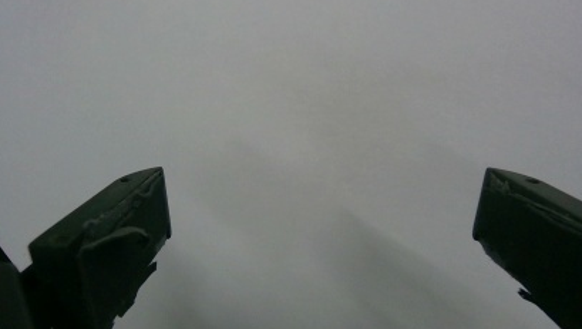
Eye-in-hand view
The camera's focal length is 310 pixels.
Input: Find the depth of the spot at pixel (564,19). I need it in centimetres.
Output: 18.1 cm
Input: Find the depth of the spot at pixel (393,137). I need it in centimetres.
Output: 16.4 cm
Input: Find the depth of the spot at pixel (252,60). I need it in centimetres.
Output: 19.5 cm
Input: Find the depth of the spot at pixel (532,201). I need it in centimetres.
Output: 6.8 cm
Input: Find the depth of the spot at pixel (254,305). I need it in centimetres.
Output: 14.1 cm
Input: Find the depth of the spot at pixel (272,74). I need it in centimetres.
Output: 18.9 cm
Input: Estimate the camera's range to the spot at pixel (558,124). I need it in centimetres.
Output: 15.6 cm
